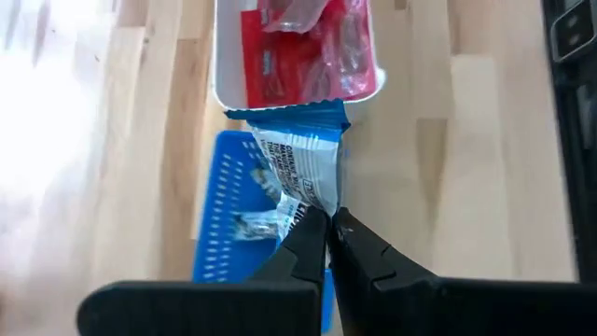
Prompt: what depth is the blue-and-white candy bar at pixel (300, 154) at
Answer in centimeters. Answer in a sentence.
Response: The range from the camera to the blue-and-white candy bar at pixel (300, 154) is 9.7 cm.

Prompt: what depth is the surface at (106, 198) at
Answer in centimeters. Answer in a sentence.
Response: The range from the camera to the surface at (106, 198) is 32.6 cm.

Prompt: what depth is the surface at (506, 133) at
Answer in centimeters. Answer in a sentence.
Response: The range from the camera to the surface at (506, 133) is 29.6 cm.

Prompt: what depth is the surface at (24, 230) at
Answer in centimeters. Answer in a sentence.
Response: The range from the camera to the surface at (24, 230) is 32.8 cm.

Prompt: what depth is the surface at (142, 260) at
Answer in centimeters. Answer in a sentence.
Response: The range from the camera to the surface at (142, 260) is 30.9 cm.

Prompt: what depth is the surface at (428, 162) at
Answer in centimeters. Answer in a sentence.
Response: The range from the camera to the surface at (428, 162) is 29.9 cm.

